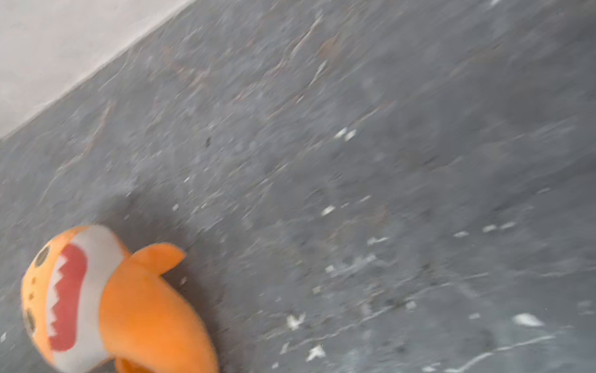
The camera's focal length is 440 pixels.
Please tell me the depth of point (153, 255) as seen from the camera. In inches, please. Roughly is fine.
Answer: 14 inches or so.
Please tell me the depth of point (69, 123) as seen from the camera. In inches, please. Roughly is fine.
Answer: 22 inches or so.
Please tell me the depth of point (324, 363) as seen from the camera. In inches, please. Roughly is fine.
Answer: 11 inches or so.
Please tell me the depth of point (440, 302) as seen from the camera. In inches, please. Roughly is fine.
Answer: 11 inches or so.
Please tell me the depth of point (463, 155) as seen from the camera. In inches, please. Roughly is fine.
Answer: 11 inches or so.
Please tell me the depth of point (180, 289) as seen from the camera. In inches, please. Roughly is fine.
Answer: 14 inches or so.
